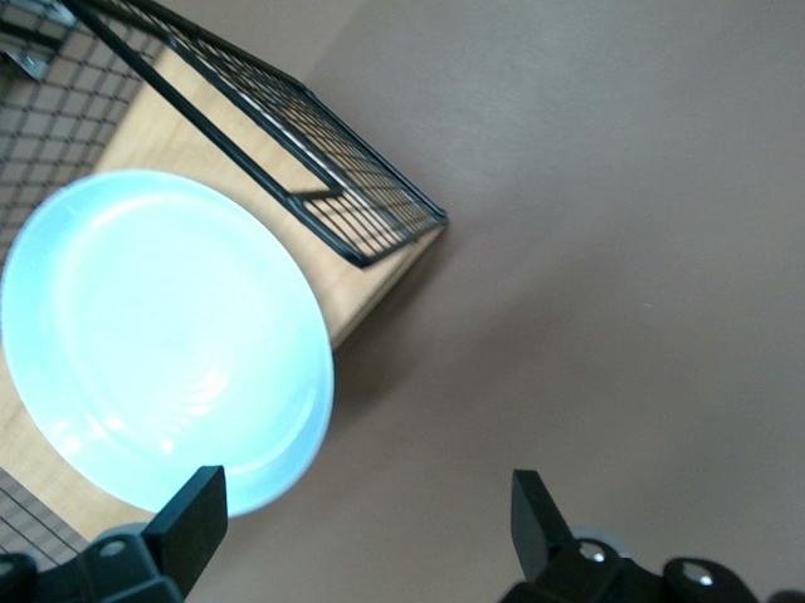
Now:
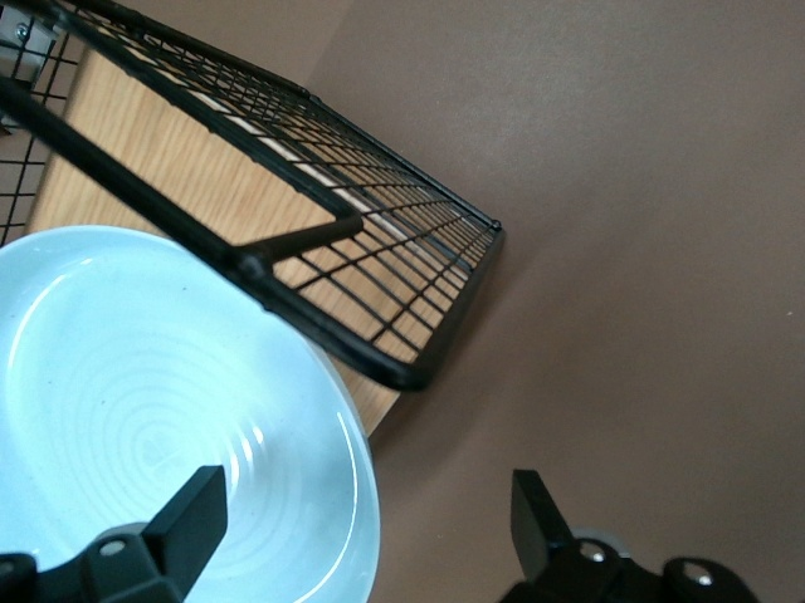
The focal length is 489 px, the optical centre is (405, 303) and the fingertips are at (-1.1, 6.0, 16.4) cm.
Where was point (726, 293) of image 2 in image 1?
[607, 284]
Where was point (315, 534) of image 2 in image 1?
[288, 399]
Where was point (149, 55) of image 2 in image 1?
[208, 63]
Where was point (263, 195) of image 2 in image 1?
[278, 166]
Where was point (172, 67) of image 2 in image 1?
[221, 71]
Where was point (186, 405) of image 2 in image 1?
[203, 308]
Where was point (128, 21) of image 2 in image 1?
[190, 31]
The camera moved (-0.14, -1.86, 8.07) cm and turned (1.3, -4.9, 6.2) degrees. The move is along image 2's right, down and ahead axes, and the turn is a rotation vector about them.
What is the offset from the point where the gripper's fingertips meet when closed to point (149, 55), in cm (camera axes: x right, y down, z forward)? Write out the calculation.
Same point in image 1: (208, 63)
Lens distortion: small
With the camera's turn undone = (208, 63) rotated by (-1.3, 4.9, -6.2) degrees = (234, 103)
Parallax in x = 234 − 149 = 85 px
Pixels from centre = 234 − 405 = -171 px
Depth = (focal length × move right − pixels from centre × move ahead) / parallax = (489 × (-0.14) − (-171) × 8.07) / 85 = (-68.46 − (-1379.97)) / 85 = 1311.51 / 85 = 15.4 cm
Right of the camera ≈ -8.2 cm
Down from the camera ≈ -7.9 cm
From the fingertips = (right, down, depth) − fingertips = (-8.2, -7.9, 15.4) − (-1.1, 6.0, 16.4) = (-7.1, -13.9, -1.0) cm
Is that point where the fingertips would close? no
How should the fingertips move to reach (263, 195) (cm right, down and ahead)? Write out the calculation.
Same point in image 1: (278, 166)
Lens distortion: small
With the camera's turn undone = (278, 166) rotated by (-1.3, 4.9, -6.2) degrees = (309, 192)
Parallax in x = 309 − 263 = 46 px
Pixels from centre = 309 − 405 = -96 px
Depth = (focal length × move right − pixels from centre × move ahead) / parallax = (489 × (-0.14) − (-96) × 8.07) / 46 = (-68.46 − (-774.72)) / 46 = 706.26 / 46 = 15.4 cm
Right of the camera = (x − centre x) × depth / focal length = (263 − 405) × 15.4 / 489 = -4.5 cm
Down from the camera = (y − centre y) × depth / focal length = (195 − 303) × 15.4 / 489 = -3.4 cm
From the fingertips = (right, down, depth) − fingertips = (-4.5, -3.4, 15.4) − (-1.1, 6.0, 16.4) = (-3.4, -9.4, -1.0) cm
Is that point where the fingertips would close? no
